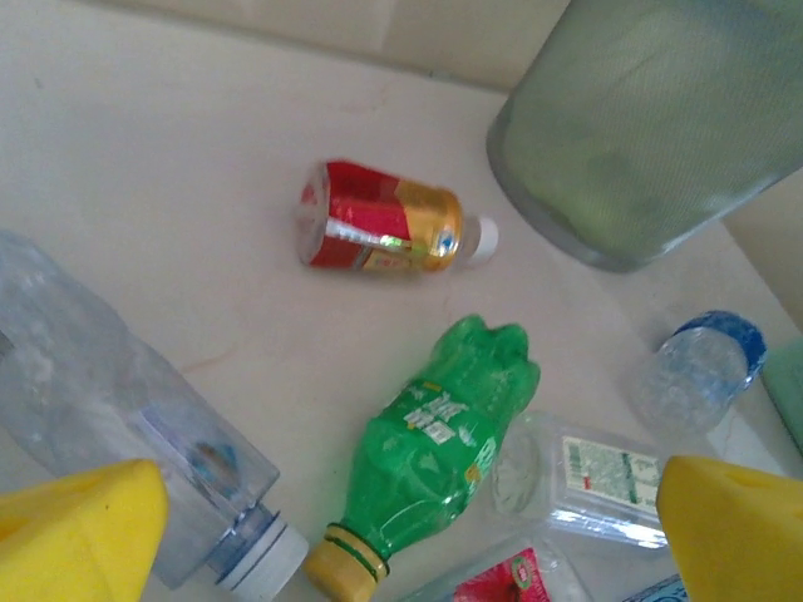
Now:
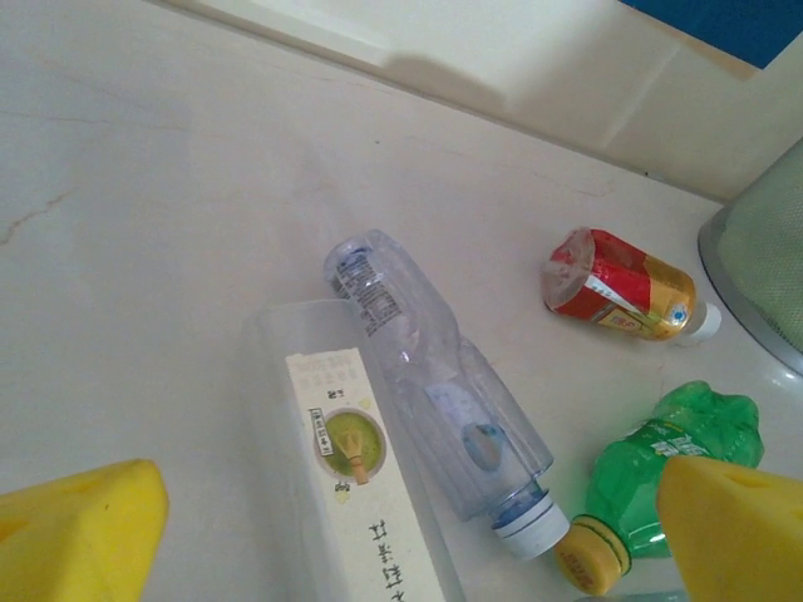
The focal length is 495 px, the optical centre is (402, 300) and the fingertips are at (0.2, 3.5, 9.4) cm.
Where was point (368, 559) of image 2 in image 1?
out of view
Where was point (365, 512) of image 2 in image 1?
out of view
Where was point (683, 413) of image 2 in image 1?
[445, 363]
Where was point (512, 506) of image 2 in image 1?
[239, 545]
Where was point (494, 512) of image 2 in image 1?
[216, 561]
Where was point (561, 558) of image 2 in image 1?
[310, 582]
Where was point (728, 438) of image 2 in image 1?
[492, 380]
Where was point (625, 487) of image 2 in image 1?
[373, 477]
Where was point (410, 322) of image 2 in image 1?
[34, 358]
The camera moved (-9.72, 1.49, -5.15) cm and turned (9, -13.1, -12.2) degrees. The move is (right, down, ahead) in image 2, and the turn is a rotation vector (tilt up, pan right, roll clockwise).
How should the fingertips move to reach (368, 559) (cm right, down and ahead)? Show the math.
Match in image 1: out of view, so can't triangulate
Depth: about 17.3 cm
Right of the camera = (x - centre x) * depth / focal length = (368 - 402) * 17.3 / 495 = -1.2 cm
Down from the camera = (y - centre y) * depth / focal length = (559 - 300) * 17.3 / 495 = 9.1 cm
Offset = (right, down, depth) - fingertips = (-1.2, 9.1, 17.3) - (0.2, 3.5, 9.4) = (-1.4, 5.6, 7.9) cm
Between the fingers? no
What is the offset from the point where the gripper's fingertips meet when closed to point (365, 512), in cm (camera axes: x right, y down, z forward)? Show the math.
Match in image 1: out of view, so can't triangulate
Depth: about 18.2 cm
Right of the camera = (x - centre x) * depth / focal length = (365 - 402) * 18.2 / 495 = -1.4 cm
Down from the camera = (y - centre y) * depth / focal length = (512 - 300) * 18.2 / 495 = 7.8 cm
Offset = (right, down, depth) - fingertips = (-1.4, 7.8, 18.2) - (0.2, 3.5, 9.4) = (-1.6, 4.3, 8.8) cm
Between the fingers? no
